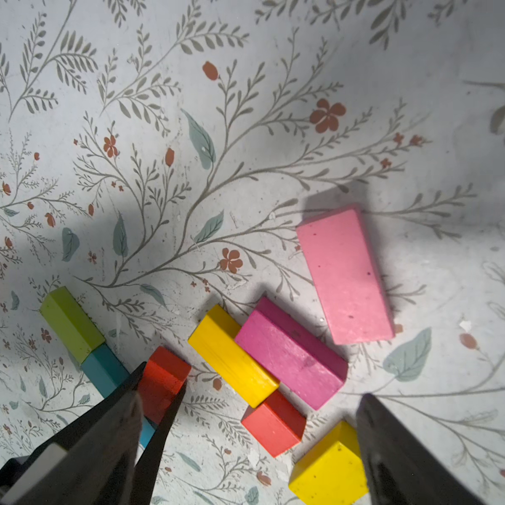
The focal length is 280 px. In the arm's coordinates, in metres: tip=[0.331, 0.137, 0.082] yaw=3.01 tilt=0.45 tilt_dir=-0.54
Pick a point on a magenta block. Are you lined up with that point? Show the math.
Magenta block: pixel (274, 339)
Spot straight below the gripper: (307, 306)
Offset right in the picture ≈ -0.015 m
Offset up in the picture ≈ -0.015 m
Picture right, in the arm's axes = (cos(yaw), sin(yaw)) = (cos(3.01), sin(3.01)) = (-0.991, 0.131)
Picture up, in the arm's axes = (-sin(yaw), cos(yaw)) = (-0.131, -0.991)
Move = offset right × picture right + offset up × picture up = -0.015 × (-0.991, 0.131) + (-0.015) × (-0.131, -0.991) = (0.017, 0.013) m
New position = tip + move = (0.331, 0.137) + (0.017, 0.013) = (0.348, 0.150) m
Length of the move = √(0.017² + 0.013²) = 0.021 m
Lined up (within 0.02 m)? 0.021 ≥ 0.02, so no
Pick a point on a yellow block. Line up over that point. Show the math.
Yellow block: pixel (212, 342)
Spot straight below the gripper: (307, 306)
Offset right in the picture ≈ -0.056 m
Offset up in the picture ≈ -0.030 m
Picture right, in the arm's axes = (cos(yaw), sin(yaw)) = (cos(3.01), sin(3.01)) = (-0.991, 0.131)
Picture up, in the arm's axes = (-sin(yaw), cos(yaw)) = (-0.131, -0.991)
Move = offset right × picture right + offset up × picture up = -0.056 × (-0.991, 0.131) + (-0.030) × (-0.131, -0.991) = (0.059, 0.022) m
New position = tip + move = (0.331, 0.137) + (0.059, 0.022) = (0.390, 0.159) m
Length of the move = √(0.059² + 0.022²) = 0.063 m
Lined up already (within 0.02 m)? 0.063 ≥ 0.02, so no
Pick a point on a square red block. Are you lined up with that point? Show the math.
Square red block: pixel (274, 423)
Spot straight below the gripper: (307, 306)
Offset right in the picture ≈ -0.013 m
Offset up in the picture ≈ -0.073 m
Picture right, in the arm's axes = (cos(yaw), sin(yaw)) = (cos(3.01), sin(3.01)) = (-0.991, 0.131)
Picture up, in the arm's axes = (-sin(yaw), cos(yaw)) = (-0.131, -0.991)
Move = offset right × picture right + offset up × picture up = -0.013 × (-0.991, 0.131) + (-0.073) × (-0.131, -0.991) = (0.022, 0.071) m
New position = tip + move = (0.331, 0.137) + (0.022, 0.071) = (0.353, 0.208) m
Length of the move = √(0.022² + 0.071²) = 0.074 m
Lined up (within 0.02 m)? 0.074 ≥ 0.02, so no
